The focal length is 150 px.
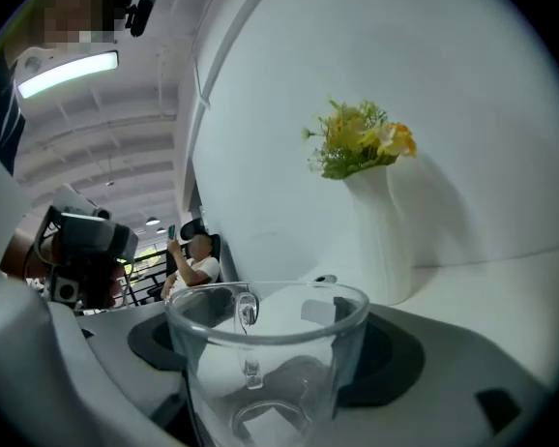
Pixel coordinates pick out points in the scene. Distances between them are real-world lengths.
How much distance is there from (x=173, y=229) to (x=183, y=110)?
5.838 ft

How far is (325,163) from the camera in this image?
220 millimetres

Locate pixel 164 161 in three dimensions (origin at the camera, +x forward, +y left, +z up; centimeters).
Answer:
(329.6, 325.1, 179.5)

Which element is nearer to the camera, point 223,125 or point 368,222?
point 368,222

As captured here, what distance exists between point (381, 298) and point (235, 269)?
1.227 meters

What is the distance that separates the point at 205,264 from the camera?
1024 mm

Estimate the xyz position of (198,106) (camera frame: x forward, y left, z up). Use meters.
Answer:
(0.959, 0.687, 1.018)

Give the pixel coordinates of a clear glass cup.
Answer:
[268,384]

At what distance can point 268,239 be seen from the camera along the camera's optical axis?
0.729 m

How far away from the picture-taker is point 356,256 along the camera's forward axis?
0.396 metres

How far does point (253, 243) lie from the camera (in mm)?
854

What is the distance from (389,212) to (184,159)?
2.536 metres

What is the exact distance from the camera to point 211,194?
1.306 meters

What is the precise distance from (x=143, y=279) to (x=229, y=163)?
3.694 metres

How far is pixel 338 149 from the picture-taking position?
197 mm

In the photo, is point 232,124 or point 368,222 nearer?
point 368,222

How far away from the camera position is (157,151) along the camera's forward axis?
260.6 centimetres

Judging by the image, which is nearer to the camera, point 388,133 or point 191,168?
point 388,133
